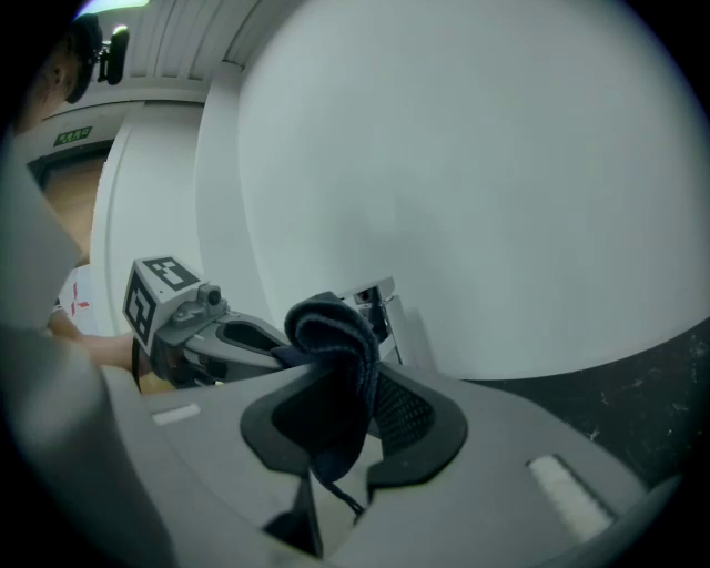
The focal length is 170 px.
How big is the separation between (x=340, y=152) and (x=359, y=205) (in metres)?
0.12

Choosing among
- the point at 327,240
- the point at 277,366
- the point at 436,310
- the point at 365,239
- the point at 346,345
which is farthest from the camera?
the point at 327,240

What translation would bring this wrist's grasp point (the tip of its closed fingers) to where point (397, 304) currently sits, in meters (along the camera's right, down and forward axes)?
(0.057, -0.025, 0.091)

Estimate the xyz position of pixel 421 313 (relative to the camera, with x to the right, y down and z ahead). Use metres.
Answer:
(0.096, 0.048, 0.236)

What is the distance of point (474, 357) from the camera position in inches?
7.69

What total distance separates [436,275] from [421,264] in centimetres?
2.6

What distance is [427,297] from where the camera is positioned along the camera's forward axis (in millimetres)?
227

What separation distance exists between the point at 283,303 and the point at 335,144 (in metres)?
0.45

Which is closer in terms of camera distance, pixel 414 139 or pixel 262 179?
pixel 414 139

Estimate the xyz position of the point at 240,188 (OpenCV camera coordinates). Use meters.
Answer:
(-0.498, -0.400, 0.579)

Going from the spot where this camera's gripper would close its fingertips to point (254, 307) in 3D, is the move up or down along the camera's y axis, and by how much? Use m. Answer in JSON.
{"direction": "down", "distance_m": 0.044}

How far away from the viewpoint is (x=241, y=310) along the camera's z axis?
1.702 feet

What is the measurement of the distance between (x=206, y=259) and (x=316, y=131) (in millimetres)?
529

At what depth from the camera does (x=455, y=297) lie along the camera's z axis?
202 millimetres

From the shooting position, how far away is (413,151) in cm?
19.3

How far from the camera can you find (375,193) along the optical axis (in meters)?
0.24

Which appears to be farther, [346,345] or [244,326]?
[244,326]

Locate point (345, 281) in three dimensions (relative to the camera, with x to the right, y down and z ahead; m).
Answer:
(-0.021, 0.000, 0.321)

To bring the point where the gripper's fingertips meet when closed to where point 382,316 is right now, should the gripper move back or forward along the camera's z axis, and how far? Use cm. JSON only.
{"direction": "forward", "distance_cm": 7.6}

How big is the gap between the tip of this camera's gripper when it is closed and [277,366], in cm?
6.8

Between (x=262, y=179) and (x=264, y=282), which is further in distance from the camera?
(x=264, y=282)

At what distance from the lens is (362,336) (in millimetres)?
91

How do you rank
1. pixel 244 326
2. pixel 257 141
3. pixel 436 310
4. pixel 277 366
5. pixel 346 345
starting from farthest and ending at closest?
pixel 257 141, pixel 436 310, pixel 244 326, pixel 277 366, pixel 346 345

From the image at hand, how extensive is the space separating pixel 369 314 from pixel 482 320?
14.7 cm

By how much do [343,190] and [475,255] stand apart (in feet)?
0.78

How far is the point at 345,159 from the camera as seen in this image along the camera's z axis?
263mm

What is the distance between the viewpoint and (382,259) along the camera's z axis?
262 millimetres
